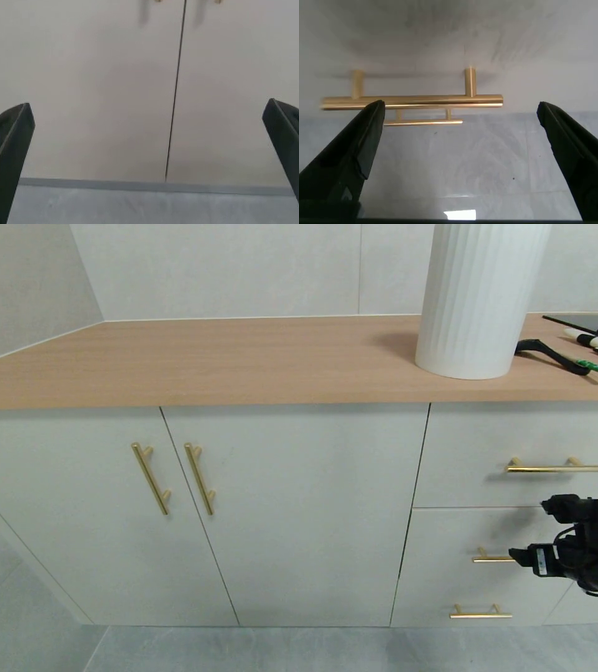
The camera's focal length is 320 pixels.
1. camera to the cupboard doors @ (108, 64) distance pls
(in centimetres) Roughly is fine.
51 cm
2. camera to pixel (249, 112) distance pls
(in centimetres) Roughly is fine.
59 cm
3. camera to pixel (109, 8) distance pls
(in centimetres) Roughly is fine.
45 cm
